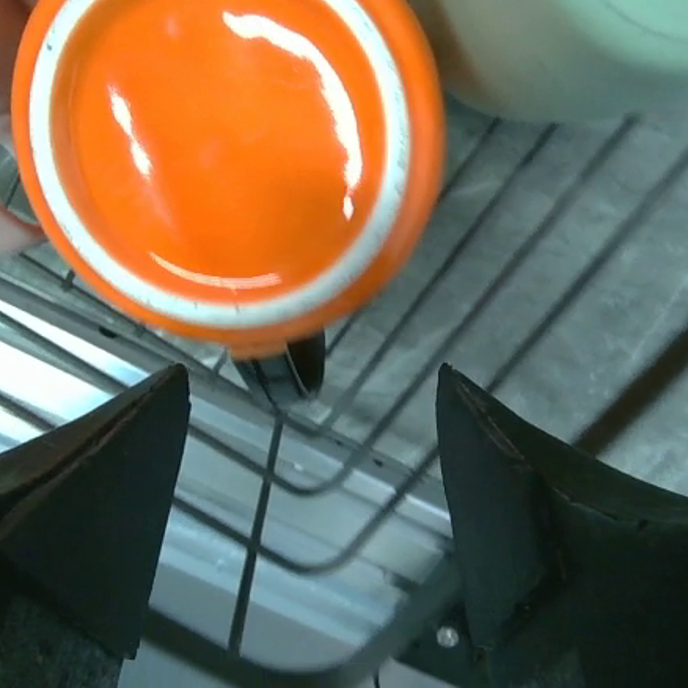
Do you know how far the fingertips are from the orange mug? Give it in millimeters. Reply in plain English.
The orange mug sits 64 mm from the gripper's fingertips.
